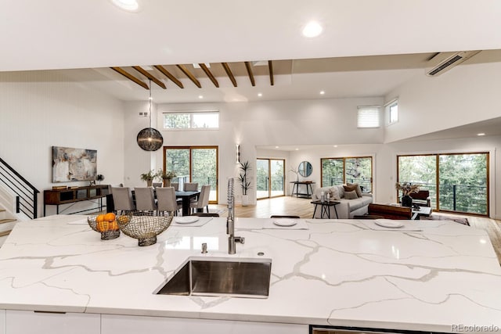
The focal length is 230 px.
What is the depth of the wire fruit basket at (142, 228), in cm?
146.0
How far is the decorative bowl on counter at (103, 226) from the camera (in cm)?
155.0
